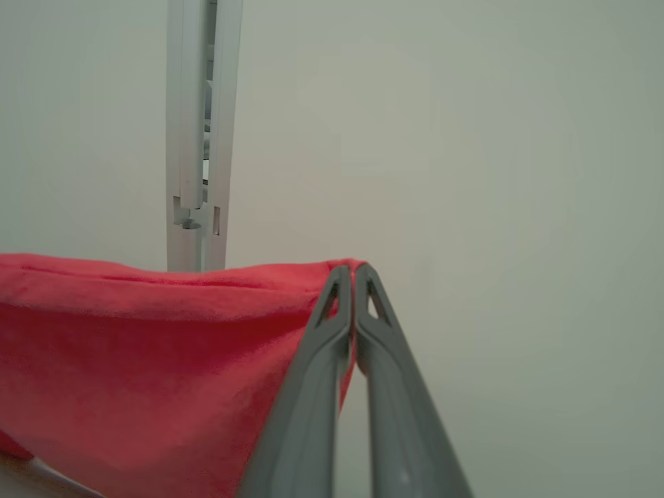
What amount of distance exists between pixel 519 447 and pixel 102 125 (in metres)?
0.64

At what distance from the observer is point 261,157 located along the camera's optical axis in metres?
0.38

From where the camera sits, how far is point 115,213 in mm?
435

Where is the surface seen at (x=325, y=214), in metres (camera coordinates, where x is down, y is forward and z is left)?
(-0.037, 0.378, 0.007)

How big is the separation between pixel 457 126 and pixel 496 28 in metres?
0.09

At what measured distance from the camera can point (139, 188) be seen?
41.9 centimetres

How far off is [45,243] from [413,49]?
1.741 ft

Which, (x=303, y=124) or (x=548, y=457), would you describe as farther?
(x=548, y=457)

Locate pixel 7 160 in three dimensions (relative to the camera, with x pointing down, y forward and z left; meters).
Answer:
(-0.118, 0.449, 0.433)

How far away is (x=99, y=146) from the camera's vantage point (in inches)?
16.33

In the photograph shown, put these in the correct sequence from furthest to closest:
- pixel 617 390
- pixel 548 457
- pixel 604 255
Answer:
pixel 548 457 → pixel 617 390 → pixel 604 255

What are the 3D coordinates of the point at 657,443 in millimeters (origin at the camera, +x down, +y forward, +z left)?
(223, 365, -373)

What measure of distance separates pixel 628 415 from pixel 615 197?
9.86 inches

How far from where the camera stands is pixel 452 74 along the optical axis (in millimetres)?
315

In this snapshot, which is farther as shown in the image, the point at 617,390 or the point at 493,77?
the point at 617,390

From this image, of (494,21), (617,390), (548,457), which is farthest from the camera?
(548,457)

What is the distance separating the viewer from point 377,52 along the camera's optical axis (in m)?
0.33

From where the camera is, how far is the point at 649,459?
0.37 meters

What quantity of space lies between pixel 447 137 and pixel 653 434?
1.342 ft

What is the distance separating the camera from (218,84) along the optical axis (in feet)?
1.21

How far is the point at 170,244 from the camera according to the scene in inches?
17.10

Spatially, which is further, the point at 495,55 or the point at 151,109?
the point at 151,109

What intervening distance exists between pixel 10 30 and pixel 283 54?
1.160 ft
